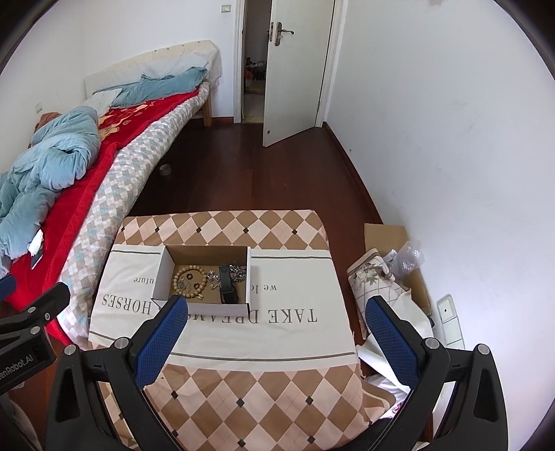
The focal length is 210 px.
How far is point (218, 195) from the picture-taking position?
1.263 m

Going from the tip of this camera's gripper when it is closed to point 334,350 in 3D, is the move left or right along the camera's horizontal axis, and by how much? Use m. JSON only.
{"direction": "right", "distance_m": 0.111}

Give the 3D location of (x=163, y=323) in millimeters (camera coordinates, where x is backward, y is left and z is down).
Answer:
(-81, 50, 39)

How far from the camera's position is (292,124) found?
1762mm

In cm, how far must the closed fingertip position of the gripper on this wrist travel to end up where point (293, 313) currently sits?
29.9

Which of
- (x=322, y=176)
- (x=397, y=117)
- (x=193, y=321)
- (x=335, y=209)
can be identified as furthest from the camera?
(x=322, y=176)

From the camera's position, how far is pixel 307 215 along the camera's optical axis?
0.575m

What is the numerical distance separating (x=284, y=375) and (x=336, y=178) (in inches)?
55.35

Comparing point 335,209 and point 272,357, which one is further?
point 335,209

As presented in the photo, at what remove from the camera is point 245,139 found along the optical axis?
1.762 metres

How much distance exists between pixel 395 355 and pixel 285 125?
75.30 inches

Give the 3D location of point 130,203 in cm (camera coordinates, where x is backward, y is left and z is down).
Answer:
(-62.4, 51.3, -11.3)

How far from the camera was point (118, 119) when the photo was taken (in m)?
1.045

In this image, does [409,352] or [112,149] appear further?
[112,149]

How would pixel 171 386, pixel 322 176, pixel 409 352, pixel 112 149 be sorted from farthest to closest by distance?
1. pixel 322 176
2. pixel 112 149
3. pixel 171 386
4. pixel 409 352

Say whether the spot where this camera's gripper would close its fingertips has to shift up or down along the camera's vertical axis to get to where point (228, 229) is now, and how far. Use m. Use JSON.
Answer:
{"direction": "up", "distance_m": 0.051}

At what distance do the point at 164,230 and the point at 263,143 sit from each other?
1.370 meters

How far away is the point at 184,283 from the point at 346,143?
1.637 m

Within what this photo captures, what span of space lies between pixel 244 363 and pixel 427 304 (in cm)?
74.5

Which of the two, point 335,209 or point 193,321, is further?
point 335,209

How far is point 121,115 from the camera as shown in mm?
1102

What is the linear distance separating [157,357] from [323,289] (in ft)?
1.332

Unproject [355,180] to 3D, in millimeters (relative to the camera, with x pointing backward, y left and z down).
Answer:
(-1430, -574, -398)

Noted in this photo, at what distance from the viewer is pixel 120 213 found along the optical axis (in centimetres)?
56.6

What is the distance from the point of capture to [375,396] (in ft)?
1.100

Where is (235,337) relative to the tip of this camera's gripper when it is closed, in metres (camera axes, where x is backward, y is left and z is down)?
(-0.234, 0.076, 0.153)

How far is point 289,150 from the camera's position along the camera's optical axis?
168.3 cm
